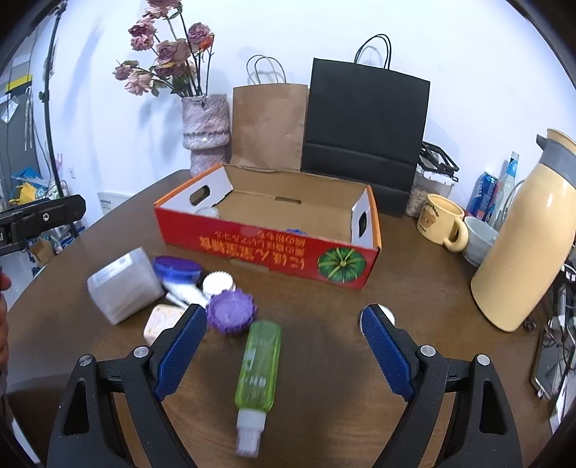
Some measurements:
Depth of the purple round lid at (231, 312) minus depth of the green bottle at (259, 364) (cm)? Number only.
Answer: 5.3
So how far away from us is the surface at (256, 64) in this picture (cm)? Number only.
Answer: 43.9
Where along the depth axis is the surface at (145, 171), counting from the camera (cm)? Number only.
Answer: 73.6
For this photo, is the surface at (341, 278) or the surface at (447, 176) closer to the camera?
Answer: surface at (341, 278)
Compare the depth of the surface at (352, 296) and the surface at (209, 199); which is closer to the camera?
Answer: surface at (352, 296)
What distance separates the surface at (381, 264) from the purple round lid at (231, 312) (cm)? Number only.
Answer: 23.3
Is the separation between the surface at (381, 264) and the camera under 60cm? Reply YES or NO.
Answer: YES
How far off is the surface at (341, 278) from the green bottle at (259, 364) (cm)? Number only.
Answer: 15.2
